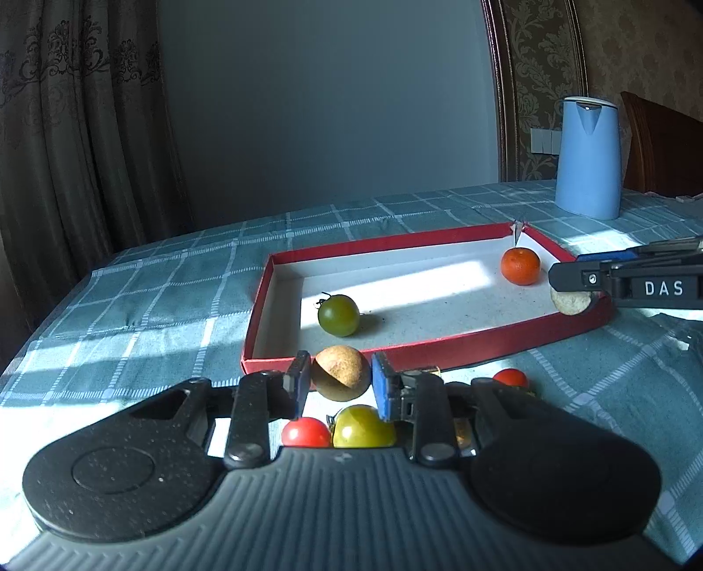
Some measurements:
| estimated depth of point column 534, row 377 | 20.5 cm. |
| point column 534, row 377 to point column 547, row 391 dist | 1.7 cm. |
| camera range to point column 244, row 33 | 94.5 cm. |
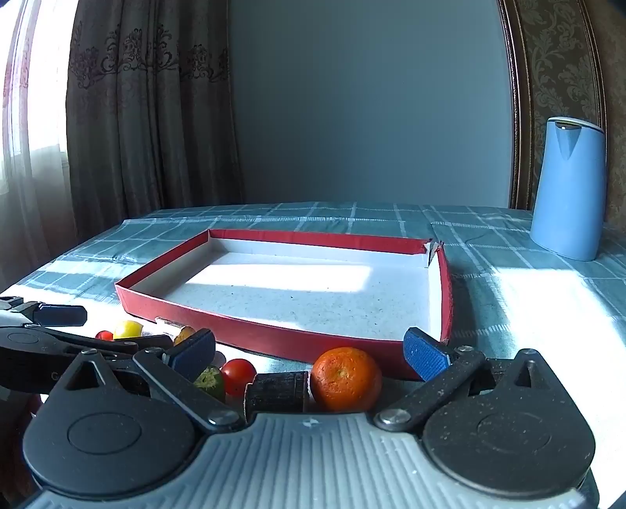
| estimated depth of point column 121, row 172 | 86.4 cm. |
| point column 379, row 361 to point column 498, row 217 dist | 54.6 cm. |
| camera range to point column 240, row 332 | 22.0 cm. |
